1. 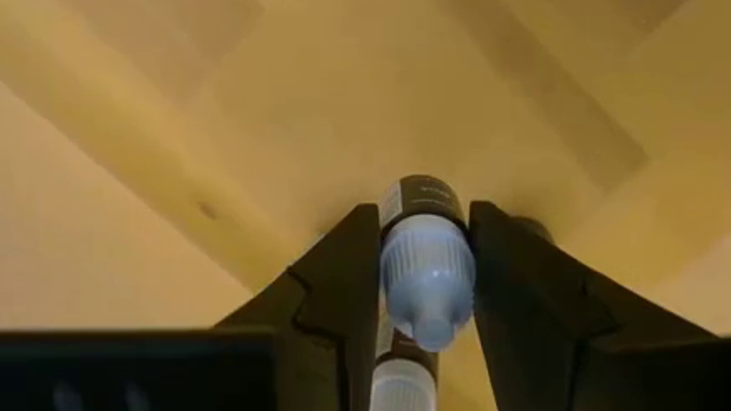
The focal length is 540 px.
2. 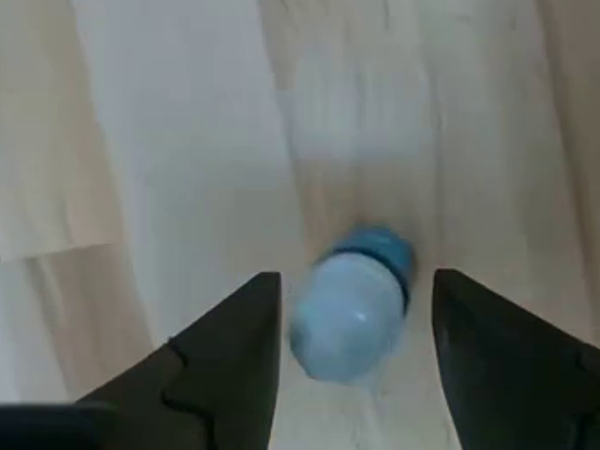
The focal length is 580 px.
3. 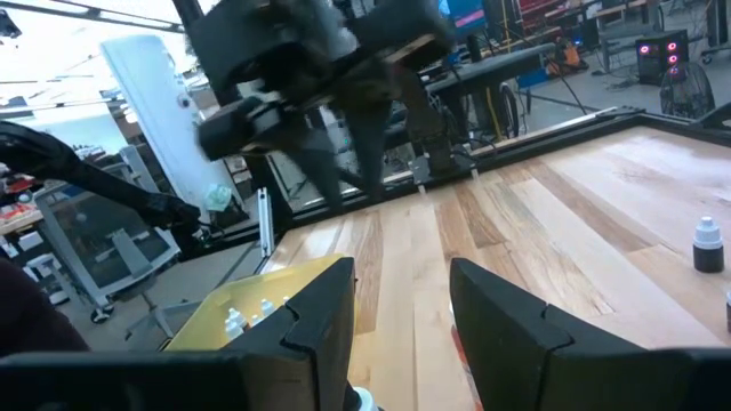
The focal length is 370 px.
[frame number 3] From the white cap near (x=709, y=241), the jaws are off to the left as seen in the photo.
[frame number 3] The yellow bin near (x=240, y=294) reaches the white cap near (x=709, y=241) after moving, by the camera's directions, 0.446m to the right, 0.081m up and 0.151m back.
